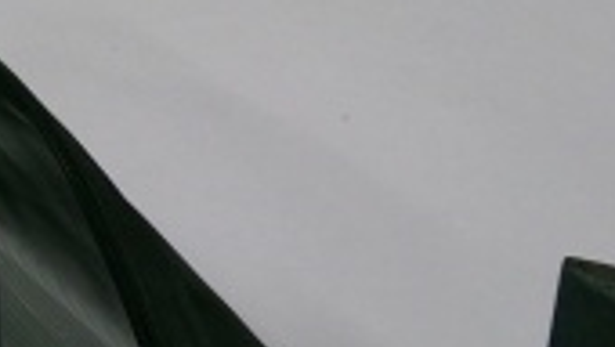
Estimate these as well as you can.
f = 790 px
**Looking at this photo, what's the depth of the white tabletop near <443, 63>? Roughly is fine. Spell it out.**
thirty centimetres

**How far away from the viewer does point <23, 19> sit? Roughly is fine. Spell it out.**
thirty centimetres

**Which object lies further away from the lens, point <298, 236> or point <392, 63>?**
point <392, 63>

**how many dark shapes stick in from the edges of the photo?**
two of them

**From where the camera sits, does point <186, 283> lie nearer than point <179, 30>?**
yes

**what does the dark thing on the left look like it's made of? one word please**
plastic

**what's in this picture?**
a mostly bare, pale grey-white surface with a dark, shiny piece at the lower left and another dark piece at the lower right, probably parts of the gripper.

